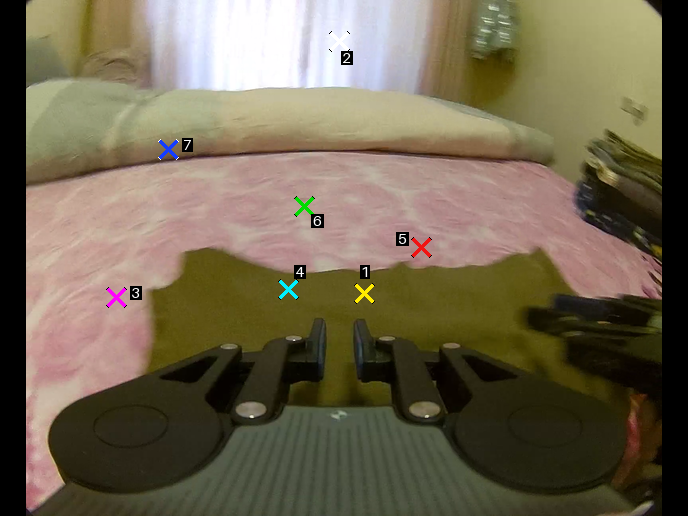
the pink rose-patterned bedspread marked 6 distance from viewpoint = 434 mm
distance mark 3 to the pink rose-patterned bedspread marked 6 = 287 mm
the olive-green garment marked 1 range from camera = 240 mm
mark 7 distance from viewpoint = 544 mm
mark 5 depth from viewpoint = 363 mm
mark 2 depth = 1501 mm
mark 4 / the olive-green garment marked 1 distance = 61 mm
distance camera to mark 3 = 230 mm
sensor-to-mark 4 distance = 234 mm
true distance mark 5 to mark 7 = 554 mm
